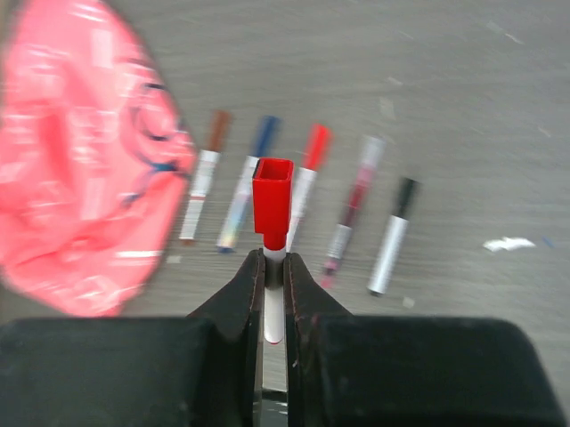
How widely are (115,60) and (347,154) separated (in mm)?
268

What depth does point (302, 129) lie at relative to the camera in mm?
332

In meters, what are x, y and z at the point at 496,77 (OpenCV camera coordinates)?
(0.177, -0.114, 0.283)

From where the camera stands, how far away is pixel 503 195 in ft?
0.91

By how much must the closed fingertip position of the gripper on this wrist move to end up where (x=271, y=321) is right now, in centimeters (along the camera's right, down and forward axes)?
(-0.2, 3.0, 1.1)

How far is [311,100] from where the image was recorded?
1.084 ft

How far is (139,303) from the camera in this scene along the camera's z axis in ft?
1.25

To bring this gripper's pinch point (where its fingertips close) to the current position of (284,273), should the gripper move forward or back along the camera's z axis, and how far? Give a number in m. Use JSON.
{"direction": "back", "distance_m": 0.032}

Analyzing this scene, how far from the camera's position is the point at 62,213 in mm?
346

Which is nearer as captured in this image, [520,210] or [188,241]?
[520,210]

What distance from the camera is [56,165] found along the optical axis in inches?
13.69

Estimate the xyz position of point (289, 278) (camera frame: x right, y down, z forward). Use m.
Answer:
(0.003, 0.019, 0.110)

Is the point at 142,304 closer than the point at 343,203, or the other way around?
the point at 343,203

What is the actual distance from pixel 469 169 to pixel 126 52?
0.36 metres

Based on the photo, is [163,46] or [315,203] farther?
[163,46]

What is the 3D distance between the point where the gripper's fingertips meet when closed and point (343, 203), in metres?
0.18

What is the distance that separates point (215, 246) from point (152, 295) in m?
0.09

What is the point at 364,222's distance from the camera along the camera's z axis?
311 millimetres

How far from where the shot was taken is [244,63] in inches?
13.91

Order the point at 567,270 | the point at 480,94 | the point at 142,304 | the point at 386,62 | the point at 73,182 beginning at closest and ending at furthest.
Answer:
the point at 567,270
the point at 480,94
the point at 386,62
the point at 73,182
the point at 142,304

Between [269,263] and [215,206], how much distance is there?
9.15 inches

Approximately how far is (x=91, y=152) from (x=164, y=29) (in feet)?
0.53

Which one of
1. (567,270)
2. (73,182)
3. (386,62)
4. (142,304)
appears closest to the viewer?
(567,270)

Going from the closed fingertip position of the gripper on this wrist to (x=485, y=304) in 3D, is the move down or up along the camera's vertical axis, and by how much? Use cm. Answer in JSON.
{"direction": "down", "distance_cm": 5.2}

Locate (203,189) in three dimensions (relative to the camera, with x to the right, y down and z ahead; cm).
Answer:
(-7.8, -2.8, 35.5)

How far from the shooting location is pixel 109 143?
0.36 m

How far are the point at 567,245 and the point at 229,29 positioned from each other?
1.184 ft
